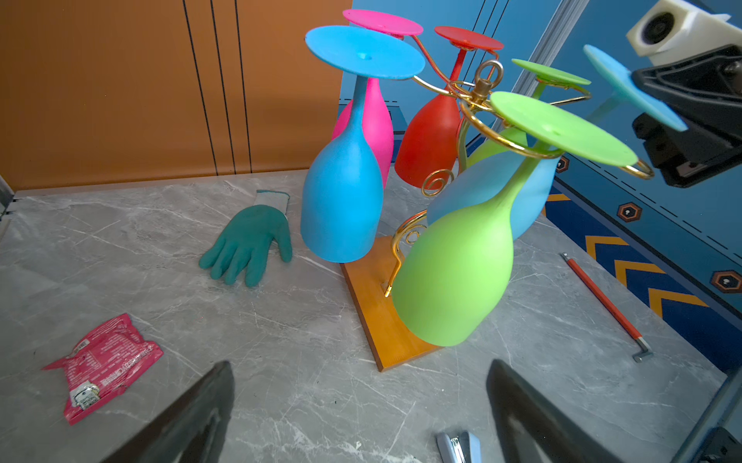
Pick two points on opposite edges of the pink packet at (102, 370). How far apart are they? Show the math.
Physical size ≈ 8.2 cm
Opposite edges: (79, 341), (121, 394)
Size in pixels = √((121 − 79)² + (394 − 341)²) = 68 px
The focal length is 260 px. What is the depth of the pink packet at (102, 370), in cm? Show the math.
Distance from the camera = focal length × physical size / size in pixels = 260 × 8.2 / 68 = 31.4 cm
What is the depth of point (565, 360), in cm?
44.4
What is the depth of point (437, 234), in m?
0.199
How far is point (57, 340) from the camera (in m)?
0.314
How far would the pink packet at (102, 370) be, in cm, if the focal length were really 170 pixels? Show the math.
Distance from the camera = focal length × physical size / size in pixels = 170 × 8.2 / 68 = 20.5 cm
